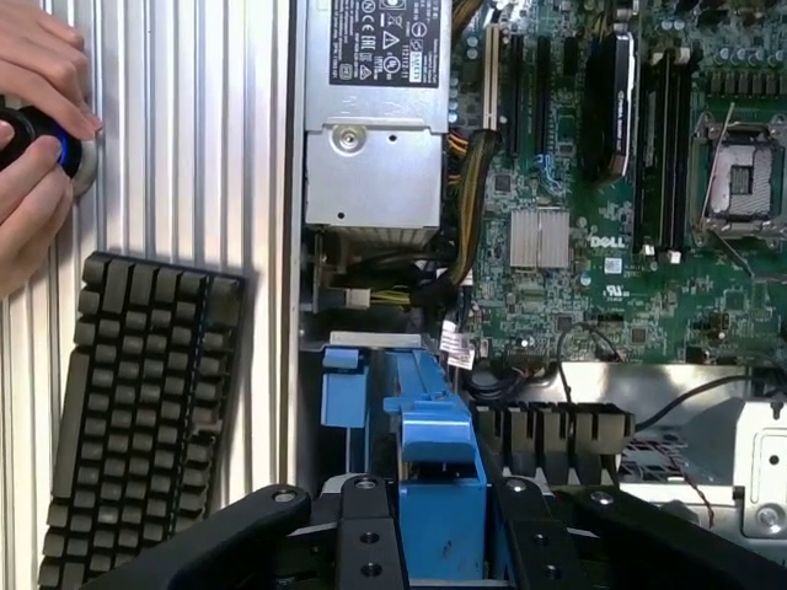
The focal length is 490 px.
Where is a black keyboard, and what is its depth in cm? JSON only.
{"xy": [151, 368], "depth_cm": 36.7}
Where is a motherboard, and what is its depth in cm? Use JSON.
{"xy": [635, 212], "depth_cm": 37.0}
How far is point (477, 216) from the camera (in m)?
0.295
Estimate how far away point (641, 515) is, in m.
0.093
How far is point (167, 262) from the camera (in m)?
0.399
